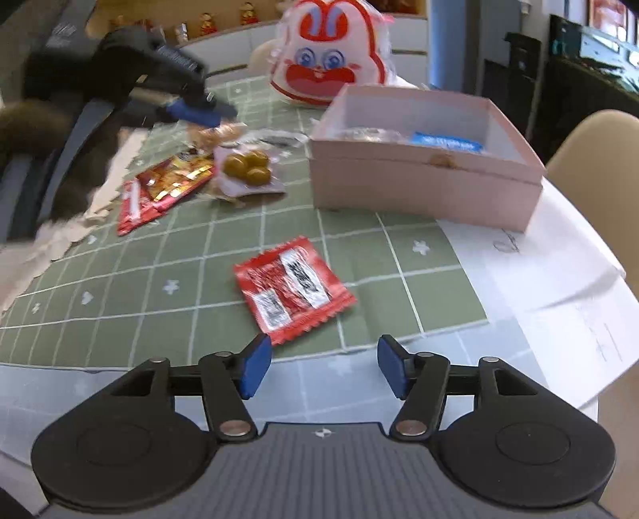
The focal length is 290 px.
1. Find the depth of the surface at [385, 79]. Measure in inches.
15.7 inches
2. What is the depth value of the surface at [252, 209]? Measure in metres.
0.278 metres
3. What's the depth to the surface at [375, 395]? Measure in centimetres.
15.4 centimetres
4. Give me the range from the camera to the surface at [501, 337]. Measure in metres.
0.167 metres
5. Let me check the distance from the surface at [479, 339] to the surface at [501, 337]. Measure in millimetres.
16 millimetres
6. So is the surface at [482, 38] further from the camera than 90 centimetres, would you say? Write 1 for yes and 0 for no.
1
